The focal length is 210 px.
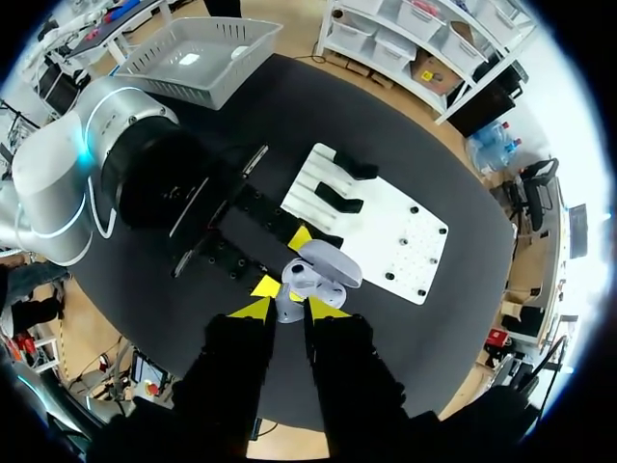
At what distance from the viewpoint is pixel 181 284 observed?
0.873 feet

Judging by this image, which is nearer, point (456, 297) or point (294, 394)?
point (294, 394)

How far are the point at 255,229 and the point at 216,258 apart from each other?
0.15 m

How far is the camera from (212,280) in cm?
27.3

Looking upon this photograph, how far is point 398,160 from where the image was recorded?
32.8 cm

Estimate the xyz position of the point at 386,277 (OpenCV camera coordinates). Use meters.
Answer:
(0.139, 0.081, 0.289)

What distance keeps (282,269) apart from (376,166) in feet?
0.66

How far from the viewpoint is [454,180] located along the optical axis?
338mm

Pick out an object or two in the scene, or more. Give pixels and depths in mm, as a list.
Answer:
- open case (324, 269): 132 mm

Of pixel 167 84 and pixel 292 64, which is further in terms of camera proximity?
pixel 292 64

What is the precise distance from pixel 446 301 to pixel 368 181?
0.29m

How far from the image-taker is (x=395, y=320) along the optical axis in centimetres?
29.2

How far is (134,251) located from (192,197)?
0.24 metres

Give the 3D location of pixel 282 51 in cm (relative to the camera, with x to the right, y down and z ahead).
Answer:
(-11.4, -143.2, 122.5)

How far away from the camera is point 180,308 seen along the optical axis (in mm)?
261

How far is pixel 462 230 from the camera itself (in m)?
0.33

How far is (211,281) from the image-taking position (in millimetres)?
272

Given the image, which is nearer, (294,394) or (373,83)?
(294,394)
